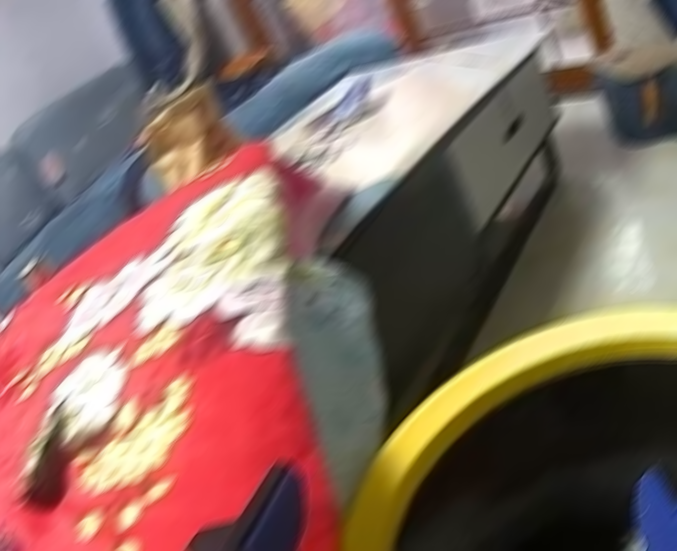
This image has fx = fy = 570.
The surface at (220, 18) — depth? 2.65 metres
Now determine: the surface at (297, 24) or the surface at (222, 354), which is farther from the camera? the surface at (297, 24)
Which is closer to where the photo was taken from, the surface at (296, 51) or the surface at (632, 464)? the surface at (632, 464)
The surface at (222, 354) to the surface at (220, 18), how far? 2.73 metres
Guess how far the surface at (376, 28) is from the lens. 2.46 metres
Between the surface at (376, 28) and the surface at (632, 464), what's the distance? 2.49 metres
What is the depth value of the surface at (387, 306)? 0.88 metres
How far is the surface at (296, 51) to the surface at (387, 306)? 2.24 metres
